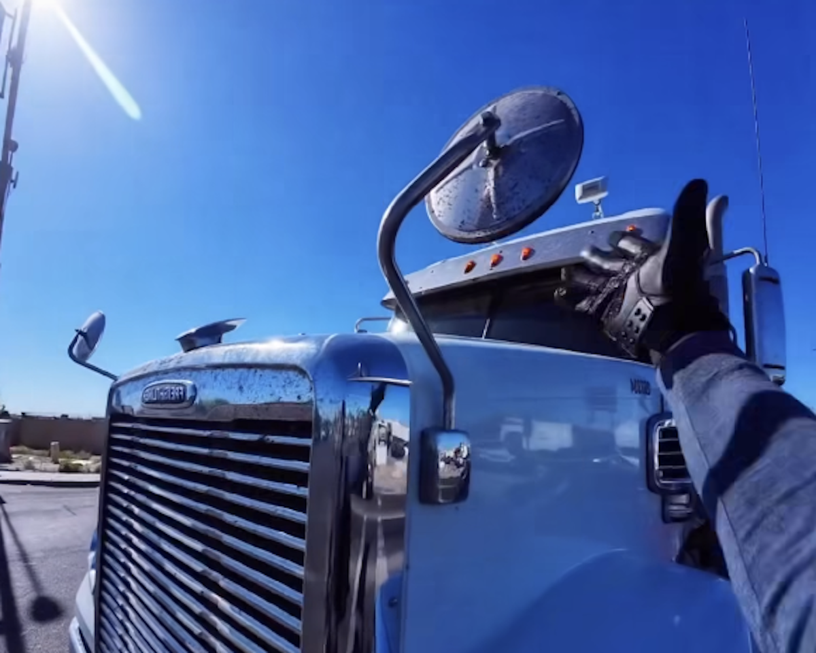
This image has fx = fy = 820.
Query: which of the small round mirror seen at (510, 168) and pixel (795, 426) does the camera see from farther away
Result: The small round mirror seen at (510, 168)
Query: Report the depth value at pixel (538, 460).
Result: 82.9 centimetres
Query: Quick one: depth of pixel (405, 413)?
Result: 71.9 centimetres
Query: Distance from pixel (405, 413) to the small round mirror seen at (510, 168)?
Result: 32.7 centimetres
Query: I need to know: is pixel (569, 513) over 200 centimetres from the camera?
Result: No
